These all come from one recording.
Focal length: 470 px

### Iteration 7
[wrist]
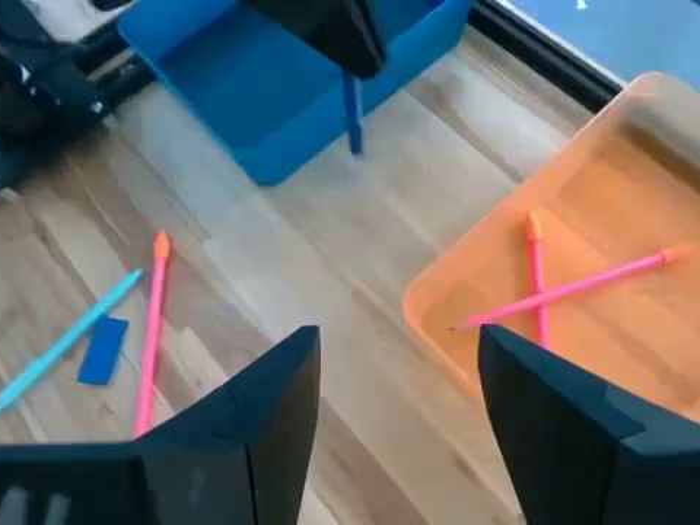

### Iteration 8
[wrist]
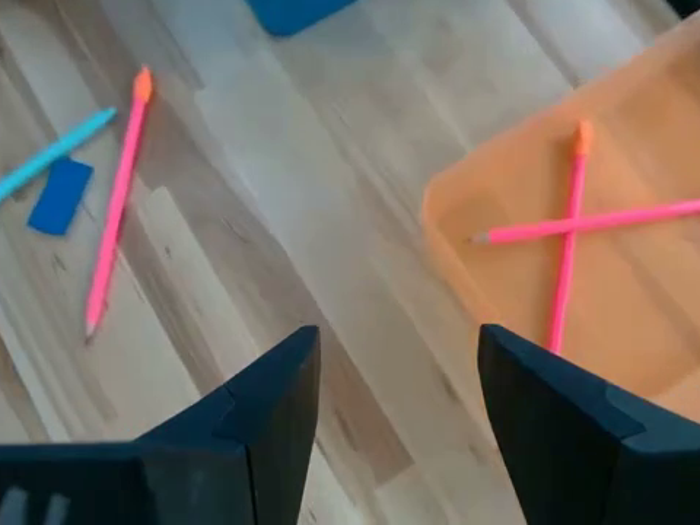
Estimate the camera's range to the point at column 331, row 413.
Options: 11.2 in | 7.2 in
11.2 in
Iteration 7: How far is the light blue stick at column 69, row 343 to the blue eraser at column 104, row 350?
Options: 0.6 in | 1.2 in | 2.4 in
1.2 in
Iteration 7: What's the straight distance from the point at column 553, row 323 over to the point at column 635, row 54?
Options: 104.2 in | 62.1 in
62.1 in
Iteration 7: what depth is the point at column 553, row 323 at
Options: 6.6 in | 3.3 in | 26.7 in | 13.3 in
13.3 in
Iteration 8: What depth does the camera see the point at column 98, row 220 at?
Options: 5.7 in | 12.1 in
12.1 in
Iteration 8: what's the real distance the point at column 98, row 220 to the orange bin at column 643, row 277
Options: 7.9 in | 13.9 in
13.9 in
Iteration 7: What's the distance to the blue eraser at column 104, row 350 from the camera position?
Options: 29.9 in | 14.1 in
14.1 in
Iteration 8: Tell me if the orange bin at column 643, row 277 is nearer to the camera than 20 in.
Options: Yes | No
Yes
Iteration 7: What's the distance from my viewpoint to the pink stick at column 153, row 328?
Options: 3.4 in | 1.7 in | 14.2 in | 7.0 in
14.2 in
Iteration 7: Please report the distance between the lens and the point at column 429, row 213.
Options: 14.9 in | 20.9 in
14.9 in
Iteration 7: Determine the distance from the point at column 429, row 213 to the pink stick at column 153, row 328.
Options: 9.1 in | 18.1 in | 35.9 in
9.1 in
